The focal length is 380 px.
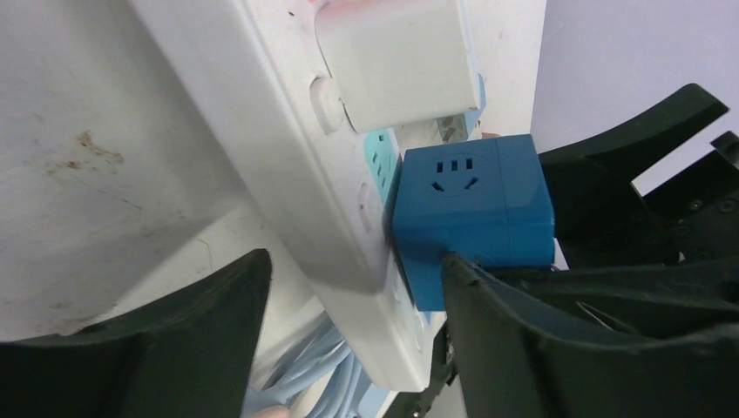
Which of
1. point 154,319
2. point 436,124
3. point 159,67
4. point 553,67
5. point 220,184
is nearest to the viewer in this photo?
point 154,319

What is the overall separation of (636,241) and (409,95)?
149 mm

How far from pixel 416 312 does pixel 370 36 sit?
0.393 feet

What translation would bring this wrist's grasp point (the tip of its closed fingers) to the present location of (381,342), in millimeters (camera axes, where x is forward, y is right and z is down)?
(6, 11, 36)

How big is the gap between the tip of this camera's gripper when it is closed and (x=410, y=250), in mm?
22

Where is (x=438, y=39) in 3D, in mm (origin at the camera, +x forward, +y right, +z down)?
(104, 20, -48)

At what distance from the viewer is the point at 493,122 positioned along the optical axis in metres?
0.45

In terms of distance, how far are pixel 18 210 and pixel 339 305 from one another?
10.5 centimetres

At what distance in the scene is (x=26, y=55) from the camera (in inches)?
4.07

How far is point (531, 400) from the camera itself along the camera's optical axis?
6.6 cm

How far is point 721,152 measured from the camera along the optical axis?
172mm

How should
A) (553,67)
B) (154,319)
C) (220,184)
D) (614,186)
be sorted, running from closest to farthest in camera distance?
(154,319), (220,184), (614,186), (553,67)

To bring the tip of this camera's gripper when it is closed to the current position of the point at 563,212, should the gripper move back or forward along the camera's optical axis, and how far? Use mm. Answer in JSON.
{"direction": "forward", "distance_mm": 57}

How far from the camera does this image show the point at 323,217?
0.379 ft

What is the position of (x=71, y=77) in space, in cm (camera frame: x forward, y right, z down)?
(11.2, -8.9, -4.1)

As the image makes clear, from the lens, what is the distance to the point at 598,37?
556 millimetres

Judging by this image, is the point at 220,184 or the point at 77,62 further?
the point at 220,184

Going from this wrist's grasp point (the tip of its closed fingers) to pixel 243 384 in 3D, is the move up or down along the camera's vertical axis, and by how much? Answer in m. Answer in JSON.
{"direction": "down", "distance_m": 0.038}

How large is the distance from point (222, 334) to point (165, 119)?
84 millimetres

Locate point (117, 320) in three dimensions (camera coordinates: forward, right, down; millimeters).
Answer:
(82, -55, 24)

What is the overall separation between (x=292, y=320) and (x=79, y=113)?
15.4cm

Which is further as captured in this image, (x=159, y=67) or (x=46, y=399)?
(x=159, y=67)

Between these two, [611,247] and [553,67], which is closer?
[611,247]

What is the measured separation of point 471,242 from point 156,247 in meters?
0.12

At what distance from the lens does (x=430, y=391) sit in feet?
1.65

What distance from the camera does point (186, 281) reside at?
16.2cm

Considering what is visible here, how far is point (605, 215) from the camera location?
20.2 centimetres
